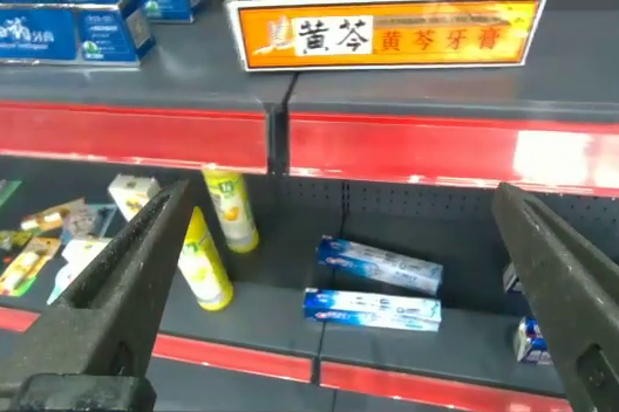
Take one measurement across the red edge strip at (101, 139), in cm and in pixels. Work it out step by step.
True span ~ 4.0 cm
Opposite edges: (101, 160), (103, 105)
Span in the image = sqrt((103 - 101)**2 + (160 - 105)**2) = 55 px
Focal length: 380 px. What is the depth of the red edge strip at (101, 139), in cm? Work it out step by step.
Depth = focal length * true span / span in the image = 380 * 4.0 / 55 = 27.6 cm
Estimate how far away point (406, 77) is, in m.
0.244
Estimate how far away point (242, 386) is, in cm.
55.2
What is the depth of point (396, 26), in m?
0.234
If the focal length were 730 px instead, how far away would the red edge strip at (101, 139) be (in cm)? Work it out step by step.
Depth = focal length * true span / span in the image = 730 * 4.0 / 55 = 53.1 cm
